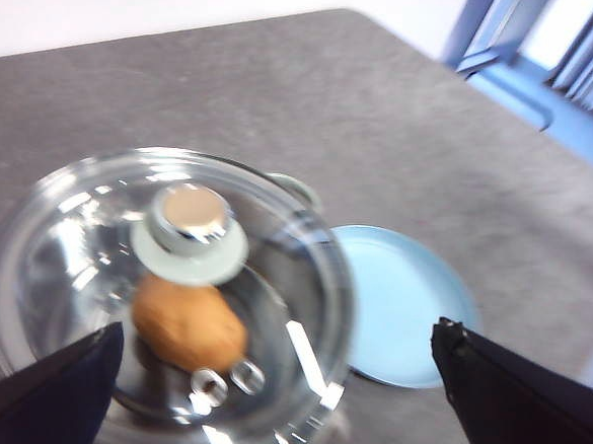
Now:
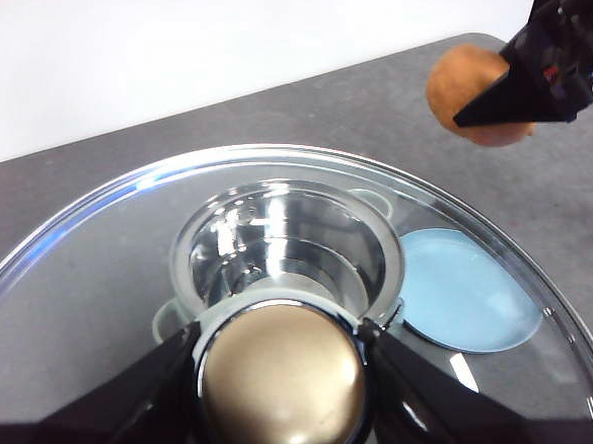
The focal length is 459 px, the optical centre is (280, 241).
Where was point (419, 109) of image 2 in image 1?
[307, 86]
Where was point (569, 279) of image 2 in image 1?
[479, 285]
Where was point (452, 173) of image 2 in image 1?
[351, 163]
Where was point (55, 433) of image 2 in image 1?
on the gripper
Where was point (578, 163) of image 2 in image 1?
[466, 157]
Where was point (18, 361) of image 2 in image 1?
out of view
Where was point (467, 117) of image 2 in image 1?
moved
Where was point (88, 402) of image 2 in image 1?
on the gripper
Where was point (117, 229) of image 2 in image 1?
out of view
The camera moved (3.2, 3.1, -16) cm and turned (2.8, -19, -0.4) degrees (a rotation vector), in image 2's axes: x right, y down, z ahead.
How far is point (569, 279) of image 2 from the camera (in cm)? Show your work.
Same point in image 1: (479, 285)
Lens distortion: small
Without the rotation = (479, 285) rotated by (-2.8, 19, 0.4) degrees = (702, 324)
Shift in x = 702 - 569 = 133 px
Pixels from centre = 702 - 280 = 422 px
Depth = (focal length * move right - pixels from centre * move ahead) / shift = (459 * 3.2 - 422 * (-16)) / 133 = (1468.8 - (-6752)) / 133 = 8220.8 / 133 = 61.8 cm
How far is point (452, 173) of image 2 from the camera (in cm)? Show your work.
Same point in image 1: (351, 163)
Lens distortion: small
Without the rotation = (351, 163) rotated by (-2.8, 19, 0.4) degrees = (521, 180)
Shift in x = 521 - 452 = 69 px
Pixels from centre = 521 - 280 = 241 px
Depth = (focal length * move right - pixels from centre * move ahead) / shift = (459 * 3.2 - 241 * (-16)) / 69 = (1468.8 - (-3856)) / 69 = 5324.8 / 69 = 77.2 cm
